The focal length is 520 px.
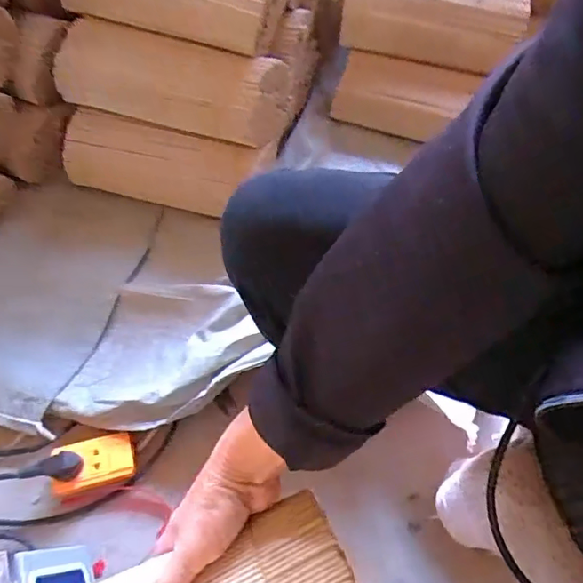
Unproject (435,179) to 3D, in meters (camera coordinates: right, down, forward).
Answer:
(0.075, -0.059, 0.267)

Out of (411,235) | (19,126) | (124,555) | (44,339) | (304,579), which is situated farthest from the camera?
(19,126)

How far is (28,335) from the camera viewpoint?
0.742 meters

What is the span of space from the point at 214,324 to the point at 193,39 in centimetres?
42.5

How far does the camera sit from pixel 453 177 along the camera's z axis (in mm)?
261

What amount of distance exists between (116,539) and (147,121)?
1.947ft

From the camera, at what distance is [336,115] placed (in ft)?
3.107

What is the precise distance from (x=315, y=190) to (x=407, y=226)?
0.080m

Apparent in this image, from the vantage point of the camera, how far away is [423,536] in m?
0.672

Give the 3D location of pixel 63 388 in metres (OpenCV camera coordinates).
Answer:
(-0.296, 0.125, 0.700)

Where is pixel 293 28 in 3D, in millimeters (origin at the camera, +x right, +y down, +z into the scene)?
(3, -422, 812)

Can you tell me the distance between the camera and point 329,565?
0.357 m

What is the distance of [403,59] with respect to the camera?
3.046 feet

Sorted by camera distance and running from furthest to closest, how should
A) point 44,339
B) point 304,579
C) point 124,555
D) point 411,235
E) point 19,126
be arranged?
point 19,126 > point 44,339 > point 124,555 > point 304,579 > point 411,235

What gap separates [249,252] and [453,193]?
0.475 ft

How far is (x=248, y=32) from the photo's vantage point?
2.476 feet

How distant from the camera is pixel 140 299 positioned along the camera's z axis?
2.577 feet

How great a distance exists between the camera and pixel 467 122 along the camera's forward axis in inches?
9.91

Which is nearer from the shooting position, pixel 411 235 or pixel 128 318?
pixel 411 235

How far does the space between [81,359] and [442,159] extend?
0.615 metres

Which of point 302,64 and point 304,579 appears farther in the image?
point 302,64

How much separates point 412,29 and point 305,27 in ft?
0.634

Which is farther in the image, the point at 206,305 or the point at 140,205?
the point at 140,205
